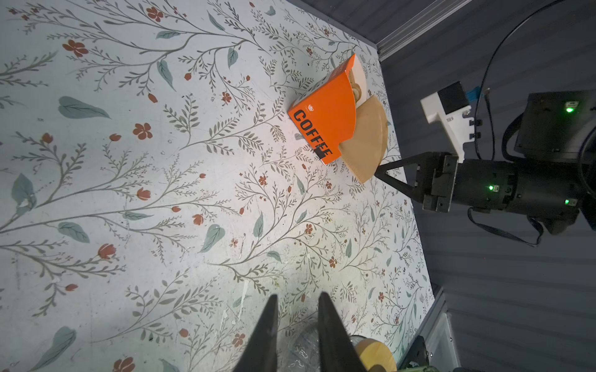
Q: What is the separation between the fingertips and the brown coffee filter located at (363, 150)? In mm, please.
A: I'd put it at 274 mm.
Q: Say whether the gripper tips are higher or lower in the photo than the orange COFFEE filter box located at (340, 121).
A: In the photo, the gripper tips appear lower than the orange COFFEE filter box located at (340, 121).
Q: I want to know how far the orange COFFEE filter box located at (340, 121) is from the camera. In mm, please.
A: It's about 310 mm away.
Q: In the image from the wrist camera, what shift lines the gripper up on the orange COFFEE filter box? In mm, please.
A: Move the gripper 67 mm to the right and 28 mm up.
